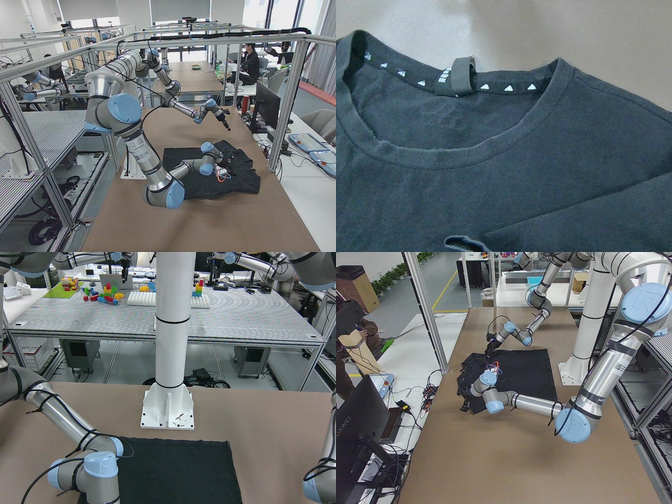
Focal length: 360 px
the folded sleeve at x=591, y=246 z-depth	0.225 meters
the point at x=456, y=90 depth value	0.304 meters
the point at x=622, y=85 depth value	0.308 meters
camera depth of the point at x=343, y=148	0.287 meters
depth at the point at x=538, y=153	0.270 meters
the point at x=410, y=147-the point at x=650, y=219 closer to camera	The point at x=650, y=219
the point at x=431, y=112 depth	0.301 meters
3D dist the point at x=343, y=148 to the folded sleeve at x=591, y=246	0.198 meters
